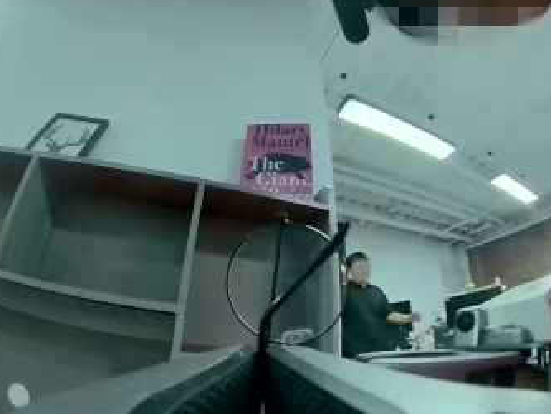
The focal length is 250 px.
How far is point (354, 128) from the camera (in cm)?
234.3
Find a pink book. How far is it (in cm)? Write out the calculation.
Location: (277, 161)
Edge pixels: (244, 162), (311, 162)
Size in the image = 311 - 244 = 67 px
Physical size ~ 15.4 cm
Depth = focal length * physical size / size in the image = 250 * 15.4 / 67 = 57.5 cm
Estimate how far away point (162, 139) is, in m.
0.59
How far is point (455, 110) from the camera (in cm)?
188.0
